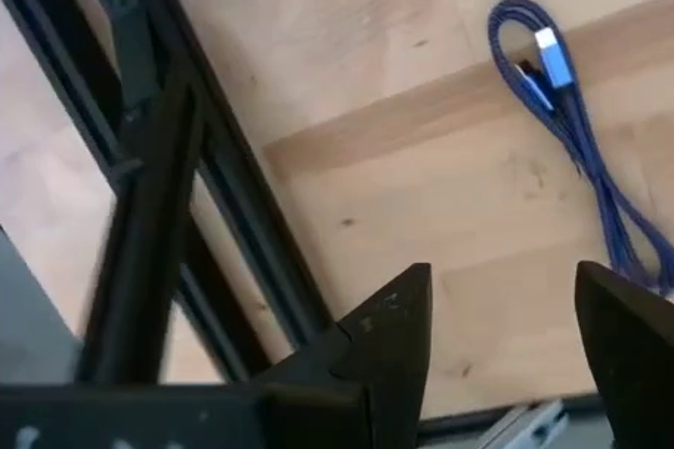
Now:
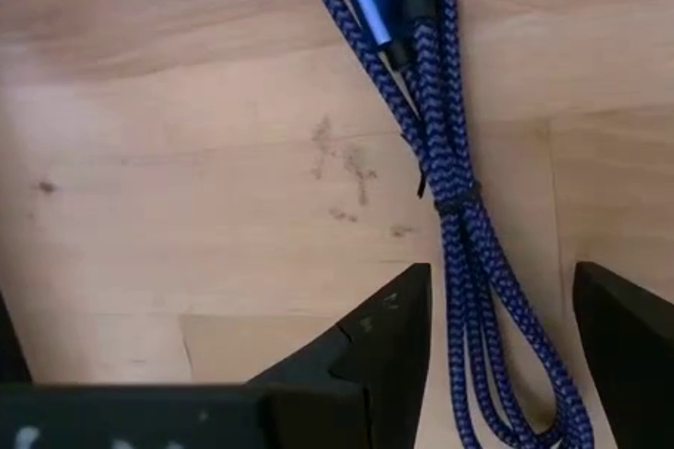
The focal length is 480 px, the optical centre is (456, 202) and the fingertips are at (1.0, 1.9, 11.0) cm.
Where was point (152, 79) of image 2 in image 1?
[411, 149]
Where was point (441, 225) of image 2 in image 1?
[590, 186]
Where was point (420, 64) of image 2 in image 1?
[569, 113]
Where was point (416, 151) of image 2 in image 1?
[571, 154]
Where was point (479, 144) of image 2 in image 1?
[600, 143]
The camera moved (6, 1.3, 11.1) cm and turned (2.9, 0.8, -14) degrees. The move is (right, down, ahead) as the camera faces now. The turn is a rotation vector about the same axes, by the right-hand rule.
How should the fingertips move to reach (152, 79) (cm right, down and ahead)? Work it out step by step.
Match in image 1: (411, 149)
Lens distortion: small
With the camera's turn undone = (411, 149) rotated by (-2.9, -0.8, 14) degrees = (416, 163)
Parallax in x = 416 - 152 = 264 px
Pixels from centre = 416 - 456 = -40 px
Depth = (focal length * move right - pixels from centre * move ahead) / parallax = (480 * 6 - (-40) * 11.1) / 264 = (2880 - (-444)) / 264 = 3324 / 264 = 12.6 cm
Right of the camera = (x - centre x) * depth / focal length = (152 - 456) * 12.6 / 480 = -8.0 cm
Down from the camera = (y - centre y) * depth / focal length = (79 - 202) * 12.6 / 480 = -3.2 cm
From the fingertips = (right, down, depth) - fingertips = (-8.0, -3.2, 12.6) - (1.0, 1.9, 11.0) = (-9.0, -5.1, 1.6) cm
Is that point where the fingertips would close? no
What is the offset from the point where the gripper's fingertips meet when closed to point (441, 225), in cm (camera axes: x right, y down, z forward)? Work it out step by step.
Match in image 1: (590, 186)
Lens distortion: small
With the camera's turn undone = (590, 186) rotated by (-2.9, -0.8, 14) degrees = (580, 242)
Parallax in x = 580 - 441 = 139 px
Pixels from centre = 580 - 456 = 124 px
Depth = (focal length * move right - pixels from centre * move ahead) / parallax = (480 * 6 - 124 * 11.1) / 139 = (2880 - 1376.4) / 139 = 1503.6 / 139 = 10.8 cm
Right of the camera = (x - centre x) * depth / focal length = (441 - 456) * 10.8 / 480 = -0.3 cm
Down from the camera = (y - centre y) * depth / focal length = (225 - 202) * 10.8 / 480 = 0.5 cm
From the fingertips = (right, down, depth) - fingertips = (-0.3, 0.5, 10.8) - (1.0, 1.9, 11.0) = (-1.3, -1.4, -0.2) cm
Is that point where the fingertips would close? maybe
